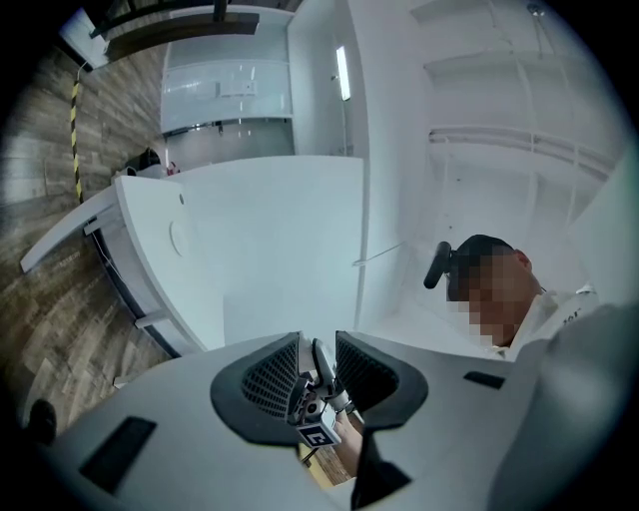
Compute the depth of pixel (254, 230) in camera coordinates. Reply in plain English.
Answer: From the viewpoint of this photo, pixel (254, 230) is 101 centimetres away.
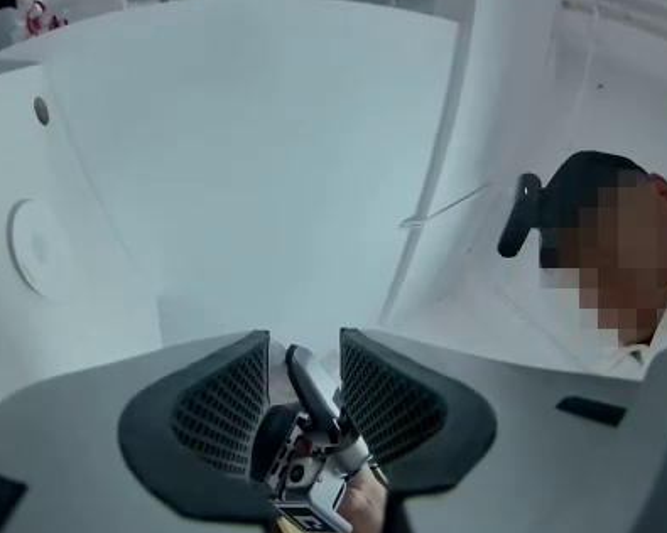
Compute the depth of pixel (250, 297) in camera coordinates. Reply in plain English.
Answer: From the viewpoint of this photo, pixel (250, 297) is 118 centimetres away.
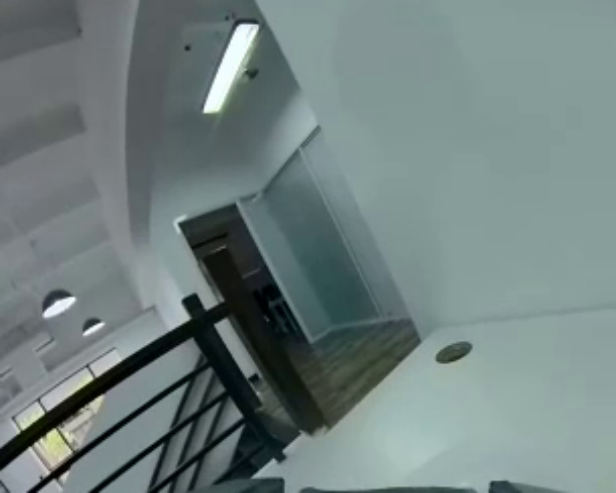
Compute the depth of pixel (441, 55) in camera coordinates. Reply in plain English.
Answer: From the viewpoint of this photo, pixel (441, 55) is 40 centimetres away.
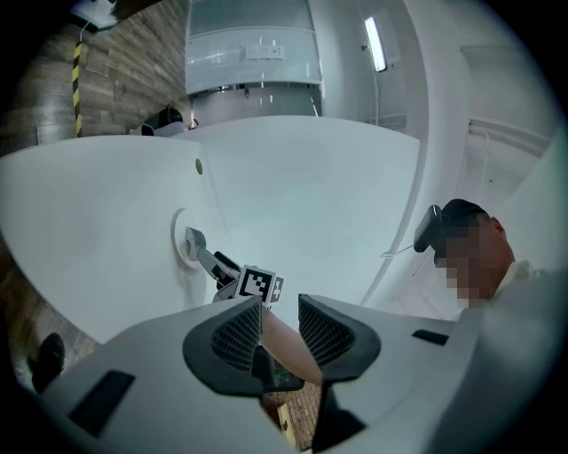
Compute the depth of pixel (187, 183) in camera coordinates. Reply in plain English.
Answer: From the viewpoint of this photo, pixel (187, 183) is 34 centimetres away.
